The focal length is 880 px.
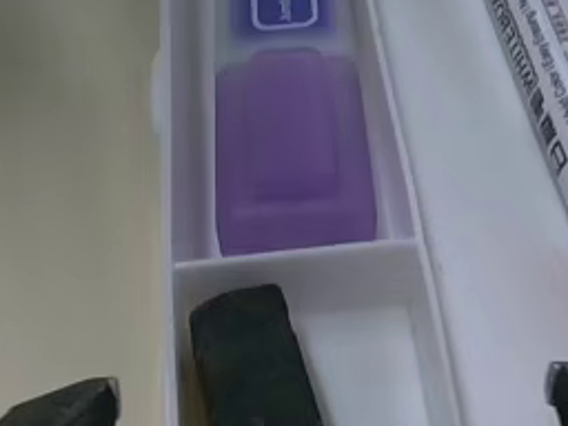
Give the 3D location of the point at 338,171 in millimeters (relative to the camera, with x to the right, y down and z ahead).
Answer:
(9, -6, 144)

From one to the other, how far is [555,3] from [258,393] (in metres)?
0.09

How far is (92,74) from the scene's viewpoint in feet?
0.59

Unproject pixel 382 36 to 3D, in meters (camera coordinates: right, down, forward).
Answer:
(0.019, -0.033, 0.174)

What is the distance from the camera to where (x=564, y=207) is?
0.494 ft

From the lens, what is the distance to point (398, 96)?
0.17m

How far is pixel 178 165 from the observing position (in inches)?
6.30

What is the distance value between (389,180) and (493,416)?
0.04 metres

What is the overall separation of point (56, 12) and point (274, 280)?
0.09 metres

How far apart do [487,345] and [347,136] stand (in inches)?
1.62

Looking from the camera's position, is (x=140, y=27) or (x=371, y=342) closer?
(x=371, y=342)

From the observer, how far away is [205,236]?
0.15m

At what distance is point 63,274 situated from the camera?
0.15 m

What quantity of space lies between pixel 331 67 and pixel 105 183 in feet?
0.15

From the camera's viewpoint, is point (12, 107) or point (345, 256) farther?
point (12, 107)

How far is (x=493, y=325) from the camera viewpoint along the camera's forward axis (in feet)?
0.46

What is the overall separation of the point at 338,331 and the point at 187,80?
6.1 centimetres

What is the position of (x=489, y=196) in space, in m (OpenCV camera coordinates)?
(0.035, -0.003, 0.153)

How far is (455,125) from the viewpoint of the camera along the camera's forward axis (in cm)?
16.3

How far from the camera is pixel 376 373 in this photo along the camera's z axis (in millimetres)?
135
